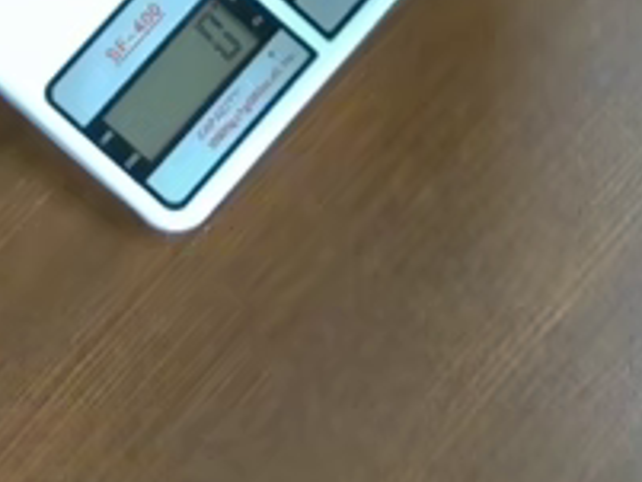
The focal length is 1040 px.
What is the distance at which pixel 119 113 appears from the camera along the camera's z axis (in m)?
0.311

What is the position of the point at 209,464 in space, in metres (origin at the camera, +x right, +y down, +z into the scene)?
(-0.035, 0.069, 0.318)

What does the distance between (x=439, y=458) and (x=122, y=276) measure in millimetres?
114

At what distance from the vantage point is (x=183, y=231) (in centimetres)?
32.8

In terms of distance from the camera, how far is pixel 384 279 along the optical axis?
336 millimetres

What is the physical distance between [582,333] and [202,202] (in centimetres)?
12.8

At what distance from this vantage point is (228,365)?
32.4cm

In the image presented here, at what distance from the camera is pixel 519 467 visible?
1.095 feet

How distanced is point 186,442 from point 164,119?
3.92 inches

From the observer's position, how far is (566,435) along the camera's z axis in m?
0.338

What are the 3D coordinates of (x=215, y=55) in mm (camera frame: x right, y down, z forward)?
(-33, -57, 320)

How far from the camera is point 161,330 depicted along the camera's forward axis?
1.058 ft

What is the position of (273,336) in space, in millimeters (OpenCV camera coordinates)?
(-16, 30, 328)

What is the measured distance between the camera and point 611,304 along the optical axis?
1.138ft

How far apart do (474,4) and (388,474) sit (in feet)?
0.512

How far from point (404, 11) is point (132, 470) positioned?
0.173 meters

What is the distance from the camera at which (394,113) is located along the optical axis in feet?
1.134
